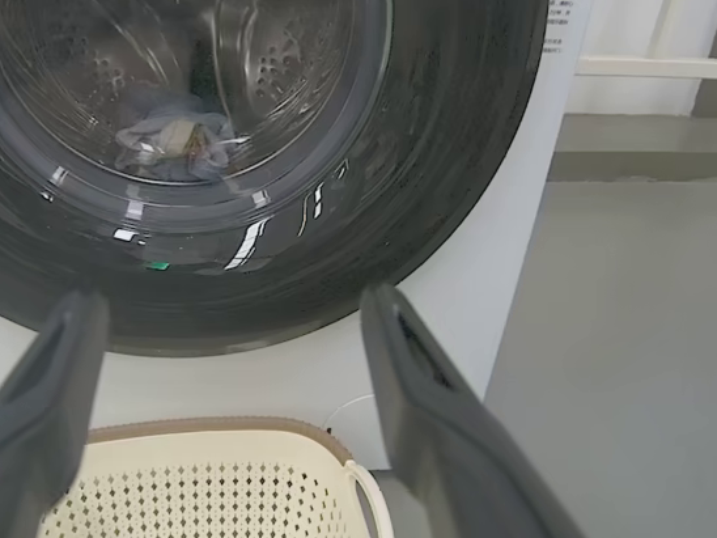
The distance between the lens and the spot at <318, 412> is 24 in.
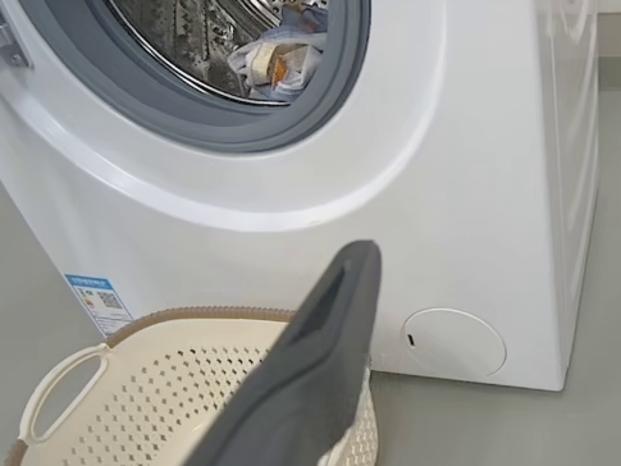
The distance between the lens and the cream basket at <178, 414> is 29 in.
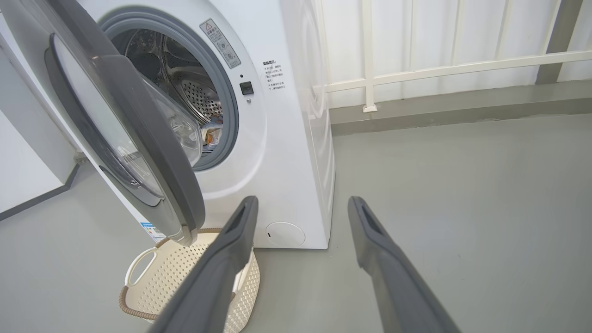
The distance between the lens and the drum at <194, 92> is 29 in.
